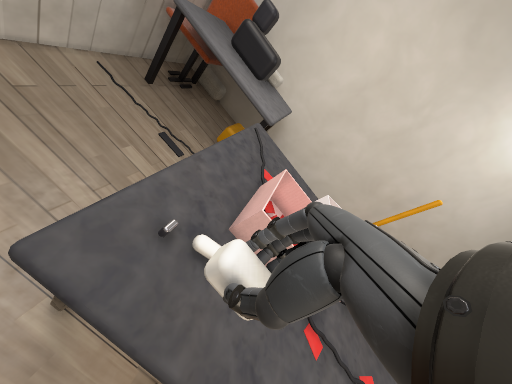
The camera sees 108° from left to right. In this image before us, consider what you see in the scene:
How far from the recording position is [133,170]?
1.12 meters

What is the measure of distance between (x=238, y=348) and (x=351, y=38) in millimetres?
2201

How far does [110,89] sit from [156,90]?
38.3 cm

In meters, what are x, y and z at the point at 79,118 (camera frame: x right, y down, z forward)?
(-0.986, -0.410, 1.043)

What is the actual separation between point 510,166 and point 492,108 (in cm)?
56.2

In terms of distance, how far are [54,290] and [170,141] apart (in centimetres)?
133.4

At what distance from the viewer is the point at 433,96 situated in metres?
1.59

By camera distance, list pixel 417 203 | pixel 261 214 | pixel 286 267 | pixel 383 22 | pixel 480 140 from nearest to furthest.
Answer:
pixel 286 267 → pixel 261 214 → pixel 383 22 → pixel 480 140 → pixel 417 203

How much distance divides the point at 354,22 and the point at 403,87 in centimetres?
68.5

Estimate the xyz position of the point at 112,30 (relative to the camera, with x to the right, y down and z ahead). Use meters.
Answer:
(-0.995, -1.120, 1.295)

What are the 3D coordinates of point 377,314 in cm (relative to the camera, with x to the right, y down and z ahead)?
(3.4, 3.4, 5.2)

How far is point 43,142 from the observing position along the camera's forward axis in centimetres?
87.9

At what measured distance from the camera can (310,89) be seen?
6.146 feet

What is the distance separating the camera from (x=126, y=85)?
1.39 meters

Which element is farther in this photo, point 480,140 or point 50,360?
point 480,140

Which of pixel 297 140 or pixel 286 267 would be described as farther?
pixel 297 140

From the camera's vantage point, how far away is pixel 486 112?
4.995ft

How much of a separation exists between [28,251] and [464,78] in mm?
2494

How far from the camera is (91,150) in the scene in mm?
1009

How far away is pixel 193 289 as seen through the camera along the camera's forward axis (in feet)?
1.13

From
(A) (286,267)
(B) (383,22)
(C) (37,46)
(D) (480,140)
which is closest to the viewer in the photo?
(A) (286,267)

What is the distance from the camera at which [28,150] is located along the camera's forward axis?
828 millimetres

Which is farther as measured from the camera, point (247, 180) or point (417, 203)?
point (417, 203)
